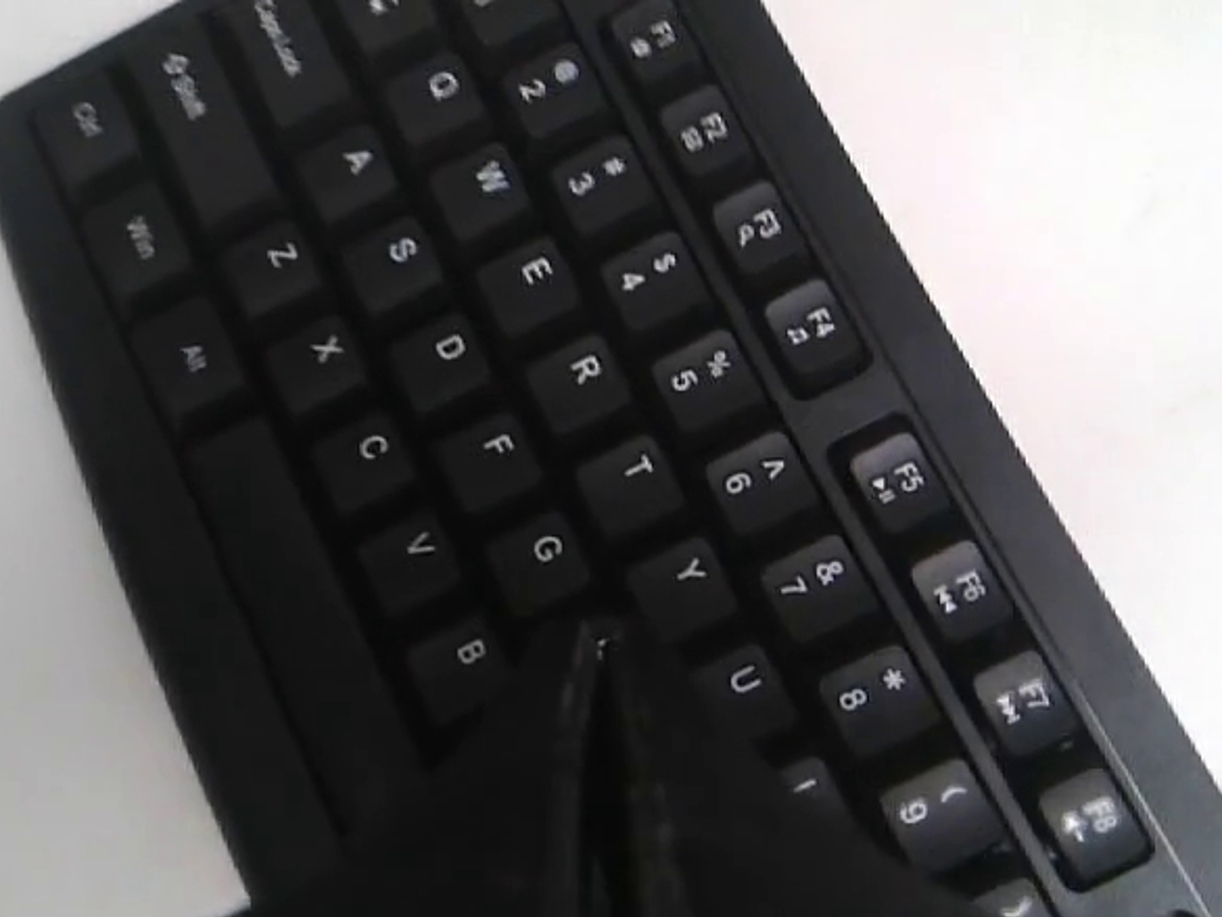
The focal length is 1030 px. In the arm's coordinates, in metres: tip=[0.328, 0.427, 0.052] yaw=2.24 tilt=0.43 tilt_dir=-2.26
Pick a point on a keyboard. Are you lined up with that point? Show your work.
Keyboard: pixel (466, 322)
Where the gripper would land: (614, 691)
Gap right in the image ~ -0.026 m
Gap up in the image ~ 0.059 m
Image right, in the arm's axes = (cos(yaw), sin(yaw)) = (cos(2.24), sin(2.24)) = (-0.620, 0.784)
Image up, in the arm's axes = (-sin(yaw), cos(yaw)) = (-0.784, -0.620)
Move = gap right * image right + gap up * image up = -0.026 * (-0.620, 0.784) + 0.059 * (-0.784, -0.620) = (-0.030, -0.057) m
Target = tip + move = (0.328, 0.427) + (-0.030, -0.057) = (0.298, 0.370) m
Length of the move = sqrt((-0.030)**2 + (-0.057)**2) = 0.064 m
Lined up (within 0.02 m)? 0.064 >= 0.02, so no
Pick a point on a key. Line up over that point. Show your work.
Key: pixel (189, 95)
Where the gripper would land: (614, 691)
Gap right in the image ~ -0.077 m
Gap up in the image ~ 0.101 m
Image right, in the arm's axes = (cos(yaw), sin(yaw)) = (cos(2.24), sin(2.24)) = (-0.620, 0.784)
Image up, in the arm's axes = (-sin(yaw), cos(yaw)) = (-0.784, -0.620)
Move = gap right * image right + gap up * image up = -0.077 * (-0.620, 0.784) + 0.101 * (-0.784, -0.620) = (-0.031, -0.123) m
Target = tip + move = (0.328, 0.427) + (-0.031, -0.123) = (0.297, 0.304) m
Length of the move = sqrt((-0.031)**2 + (-0.123)**2) = 0.127 m
Lined up before moving (within 0.02 m)? 0.127 >= 0.02, so no
